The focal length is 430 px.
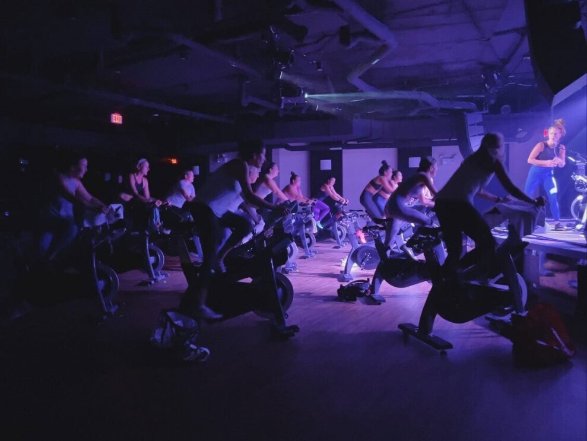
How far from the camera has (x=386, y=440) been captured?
85.4 inches

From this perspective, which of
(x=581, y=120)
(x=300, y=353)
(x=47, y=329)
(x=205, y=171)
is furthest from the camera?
(x=205, y=171)

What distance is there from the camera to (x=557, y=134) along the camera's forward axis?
263 inches

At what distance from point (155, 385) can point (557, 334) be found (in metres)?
2.91

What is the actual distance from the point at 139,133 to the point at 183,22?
360 inches

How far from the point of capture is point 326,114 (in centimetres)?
1234

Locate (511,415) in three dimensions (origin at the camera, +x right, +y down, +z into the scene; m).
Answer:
(1.21, 1.08, 2.38)

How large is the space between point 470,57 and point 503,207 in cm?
549

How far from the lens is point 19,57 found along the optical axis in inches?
294

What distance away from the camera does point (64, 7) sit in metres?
5.31

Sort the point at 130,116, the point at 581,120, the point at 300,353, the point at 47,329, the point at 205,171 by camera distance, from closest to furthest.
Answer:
the point at 300,353, the point at 47,329, the point at 581,120, the point at 130,116, the point at 205,171

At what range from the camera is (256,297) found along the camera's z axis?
399cm

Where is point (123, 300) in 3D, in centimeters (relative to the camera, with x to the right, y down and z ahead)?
(-216, 102, 543)

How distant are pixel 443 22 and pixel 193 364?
6066 millimetres

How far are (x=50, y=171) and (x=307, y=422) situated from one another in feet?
13.6

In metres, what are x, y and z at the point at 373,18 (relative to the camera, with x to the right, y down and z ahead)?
(1.05, -2.66, 5.65)

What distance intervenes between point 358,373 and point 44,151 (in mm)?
11492

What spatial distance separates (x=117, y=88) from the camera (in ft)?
31.6

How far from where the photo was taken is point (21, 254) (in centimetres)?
498

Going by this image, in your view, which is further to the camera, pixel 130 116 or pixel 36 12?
pixel 130 116

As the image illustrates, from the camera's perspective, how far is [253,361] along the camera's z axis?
10.8 ft

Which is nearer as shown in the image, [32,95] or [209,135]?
[32,95]

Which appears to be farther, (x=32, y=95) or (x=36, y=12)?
(x=32, y=95)
